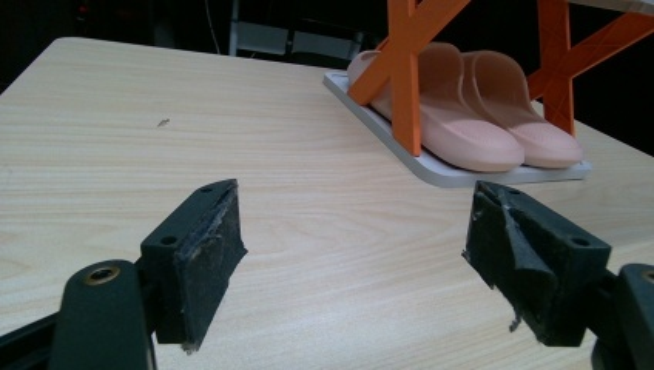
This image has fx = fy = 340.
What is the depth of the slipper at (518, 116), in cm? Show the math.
Actual size ≈ 15.1 cm
Opposite edges: (469, 52), (557, 167)
Size in pixels = sqrt((557 - 469)^2 + (167 - 52)^2) = 145 px
Distance = focal length * actual size / size in pixels = 340 * 15.1 / 145 = 35.4 cm
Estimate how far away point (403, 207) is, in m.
0.25
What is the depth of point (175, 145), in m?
0.25
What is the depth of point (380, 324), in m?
0.16
